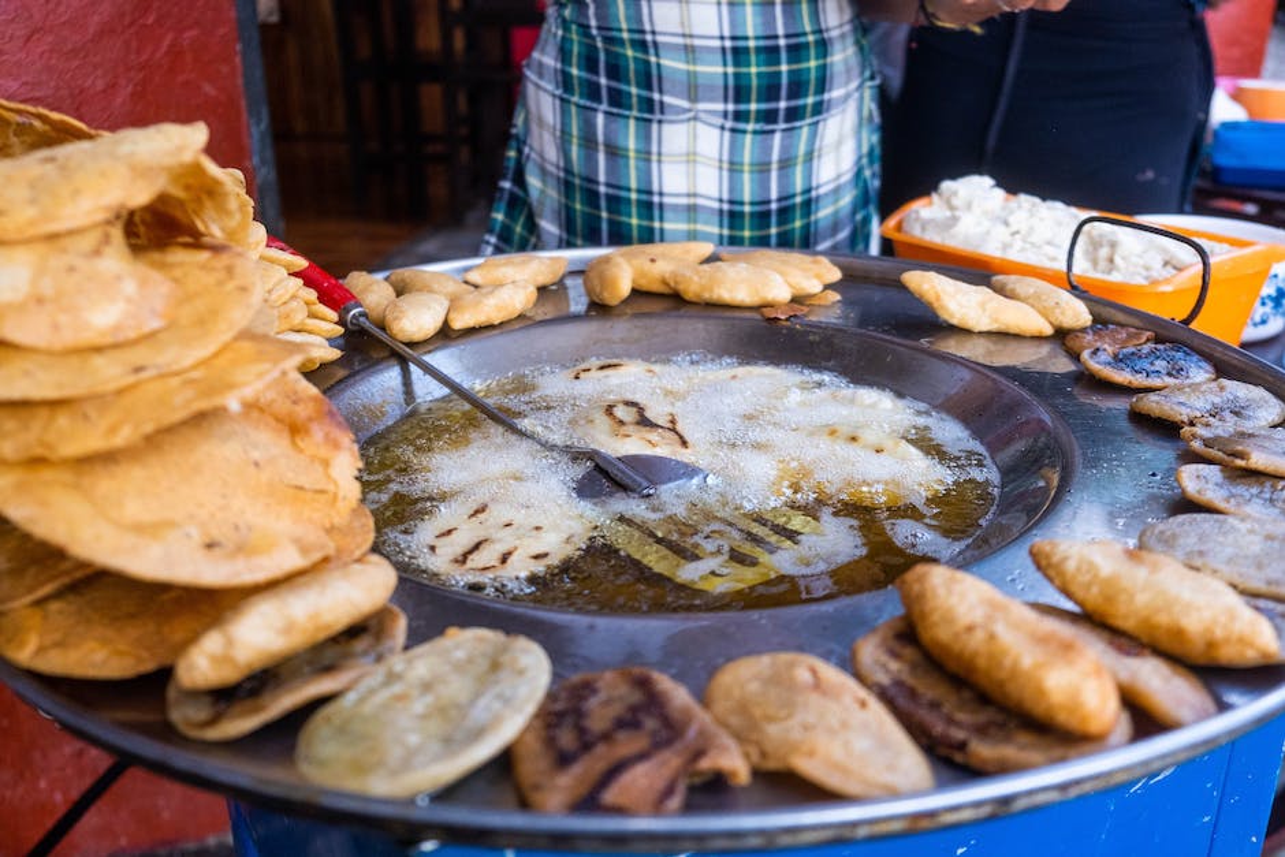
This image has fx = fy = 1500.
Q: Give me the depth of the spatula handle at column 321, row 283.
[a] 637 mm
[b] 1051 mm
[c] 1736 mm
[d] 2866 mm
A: [b]
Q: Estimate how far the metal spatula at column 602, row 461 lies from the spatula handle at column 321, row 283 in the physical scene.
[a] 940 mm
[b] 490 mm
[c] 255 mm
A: [c]
